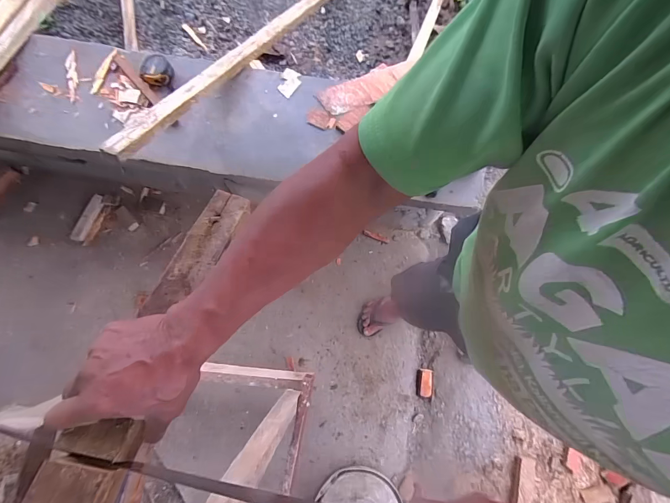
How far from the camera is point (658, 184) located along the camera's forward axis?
0.14 m

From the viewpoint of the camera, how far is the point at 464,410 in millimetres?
1226

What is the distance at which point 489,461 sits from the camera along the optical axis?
1196mm

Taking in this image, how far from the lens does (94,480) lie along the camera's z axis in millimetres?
251

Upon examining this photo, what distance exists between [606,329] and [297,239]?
0.742 feet

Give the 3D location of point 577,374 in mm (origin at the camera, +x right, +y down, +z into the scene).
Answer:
(183, 93, 244)

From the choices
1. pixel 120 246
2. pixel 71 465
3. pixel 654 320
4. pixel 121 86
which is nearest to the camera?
pixel 654 320

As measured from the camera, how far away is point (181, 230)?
1.36 meters

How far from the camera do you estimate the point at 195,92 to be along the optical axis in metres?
0.83

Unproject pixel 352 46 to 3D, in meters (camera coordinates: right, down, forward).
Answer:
(0.078, -0.906, 1.434)

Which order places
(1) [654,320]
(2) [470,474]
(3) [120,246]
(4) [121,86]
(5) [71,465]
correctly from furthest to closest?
(3) [120,246] → (2) [470,474] → (4) [121,86] → (5) [71,465] → (1) [654,320]

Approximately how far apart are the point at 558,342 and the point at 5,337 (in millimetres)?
1731

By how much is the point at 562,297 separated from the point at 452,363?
116.2 cm

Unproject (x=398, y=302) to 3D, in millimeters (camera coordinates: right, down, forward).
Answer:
(164, 132, 839)

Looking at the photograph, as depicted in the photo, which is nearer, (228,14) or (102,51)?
(102,51)

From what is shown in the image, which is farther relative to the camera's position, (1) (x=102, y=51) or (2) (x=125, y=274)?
(2) (x=125, y=274)

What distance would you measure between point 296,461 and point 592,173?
1.04m

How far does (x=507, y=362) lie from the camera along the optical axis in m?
0.31

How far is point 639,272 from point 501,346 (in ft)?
0.54

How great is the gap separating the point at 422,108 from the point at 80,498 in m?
0.38

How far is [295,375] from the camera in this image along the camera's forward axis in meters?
1.06

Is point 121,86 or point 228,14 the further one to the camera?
point 228,14

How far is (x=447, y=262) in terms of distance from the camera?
1.913 feet
